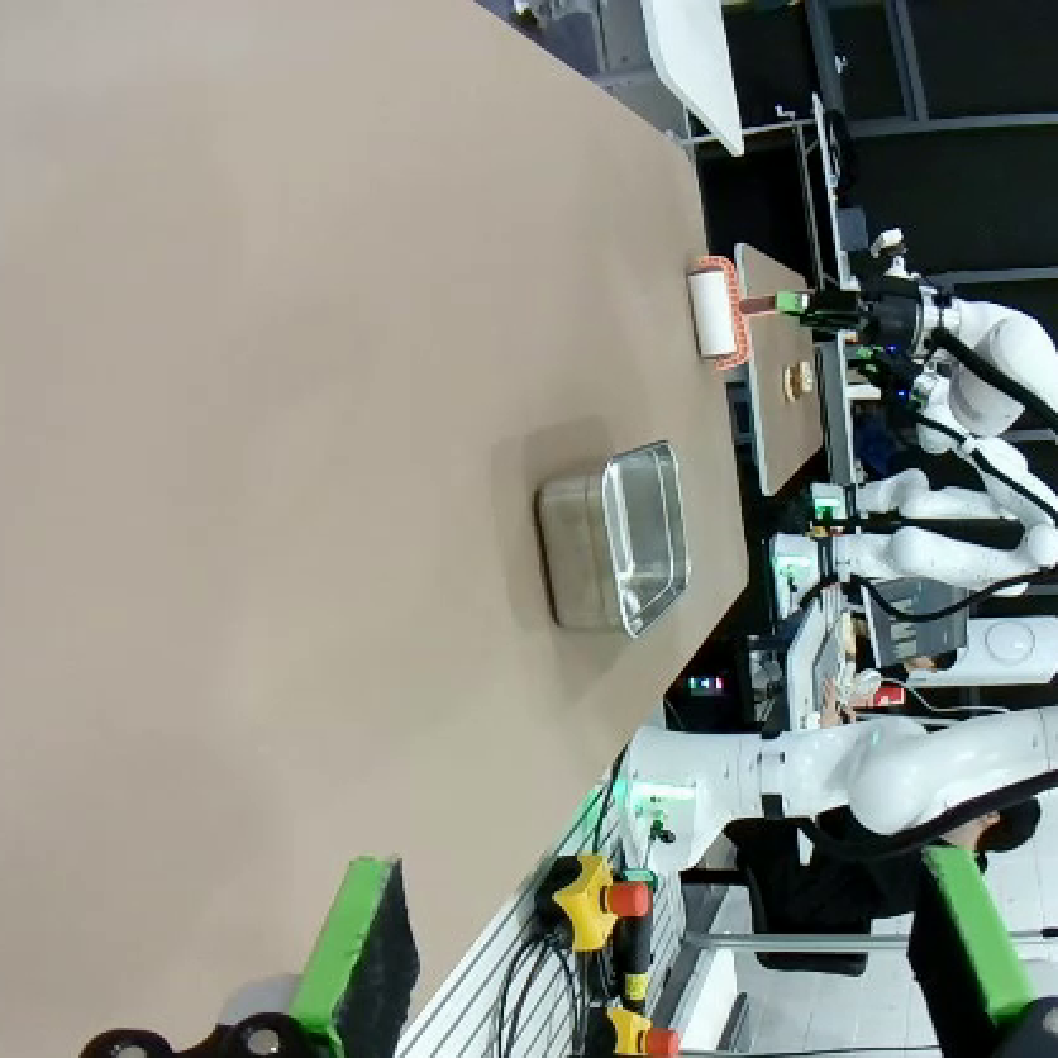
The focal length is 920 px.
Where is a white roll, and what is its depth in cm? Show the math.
Pixel: (712, 302)
Endpoints: (706, 271), (719, 359)
Span in pixels = √((719 − 706)² + (359 − 271)²) = 89 px
True span ≈ 11.0 cm
Depth = focal length × true span ÷ span in pixels = 920 × 11.0 ÷ 89 = 113.7 cm
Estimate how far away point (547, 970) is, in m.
0.92
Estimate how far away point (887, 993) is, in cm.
278.8
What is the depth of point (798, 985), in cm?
290.7
